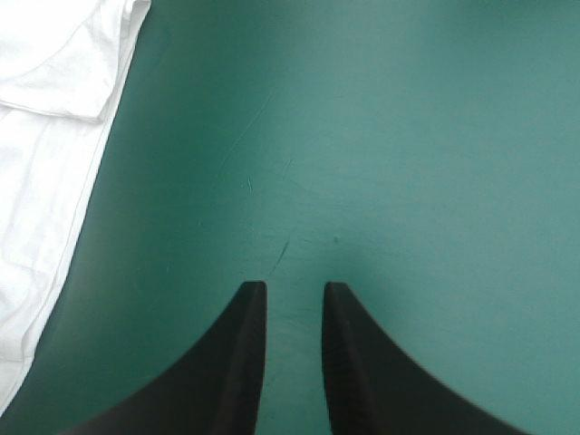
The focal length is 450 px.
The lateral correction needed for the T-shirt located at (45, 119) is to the left.
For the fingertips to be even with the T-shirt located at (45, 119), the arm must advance 0.26 m.
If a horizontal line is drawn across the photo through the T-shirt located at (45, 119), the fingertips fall below it.
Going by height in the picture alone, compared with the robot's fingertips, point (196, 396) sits lower.
